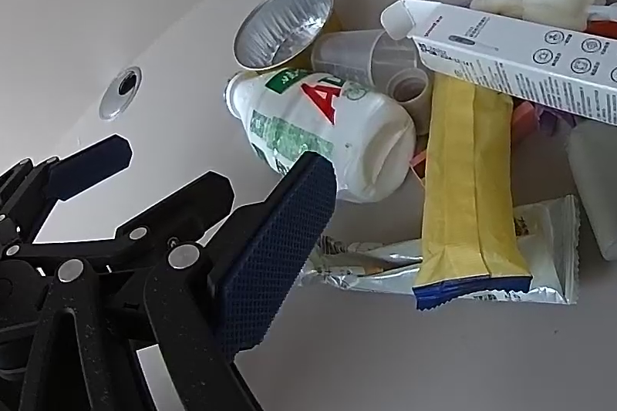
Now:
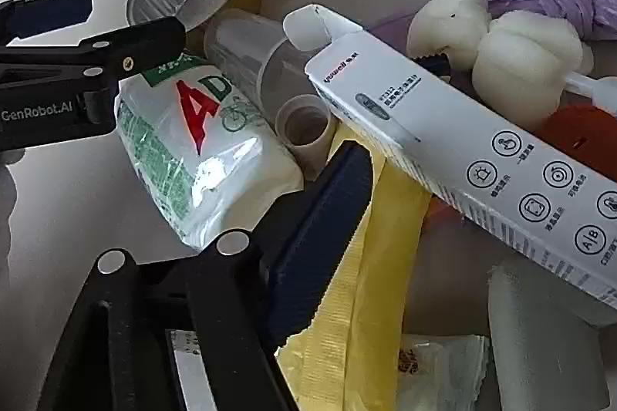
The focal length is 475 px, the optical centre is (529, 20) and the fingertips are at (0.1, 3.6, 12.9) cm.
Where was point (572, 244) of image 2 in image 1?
[610, 79]
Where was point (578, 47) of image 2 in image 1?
out of view
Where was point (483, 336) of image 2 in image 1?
[572, 194]
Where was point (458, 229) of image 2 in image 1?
[538, 136]
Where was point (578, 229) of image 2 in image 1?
[611, 70]
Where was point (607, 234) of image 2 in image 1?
out of view
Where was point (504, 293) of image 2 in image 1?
[579, 151]
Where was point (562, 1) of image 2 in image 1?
out of view
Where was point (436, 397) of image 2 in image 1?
[547, 247]
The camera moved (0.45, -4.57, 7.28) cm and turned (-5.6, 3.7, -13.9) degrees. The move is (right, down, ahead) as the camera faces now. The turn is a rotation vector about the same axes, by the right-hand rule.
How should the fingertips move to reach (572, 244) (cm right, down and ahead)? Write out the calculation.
Match in image 1: (610, 79)
Lens distortion: too large to triangulate
Estimated depth ≈ 11.1 cm
Right of the camera ≈ 1.1 cm
Down from the camera ≈ 5.7 cm
Offset = (right, down, depth) - fingertips = (1.1, 5.7, 11.1) - (0.1, 3.6, 12.9) = (1.0, 2.1, -1.8) cm
Between the fingers? maybe
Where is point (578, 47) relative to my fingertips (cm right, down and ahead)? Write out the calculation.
Match in image 1: out of view, so can't triangulate
Estimated depth ≈ 18.0 cm
Right of the camera = (x - centre x) × depth / focal length = (578 - 529) × 18.0 / 475 = 1.9 cm
Down from the camera = (y - centre y) × depth / focal length = (47 - 20) × 18.0 / 475 = 1.0 cm
Offset = (right, down, depth) - fingertips = (1.9, 1.0, 18.0) - (0.1, 3.6, 12.9) = (1.8, -2.6, 5.1) cm
Between the fingers? no
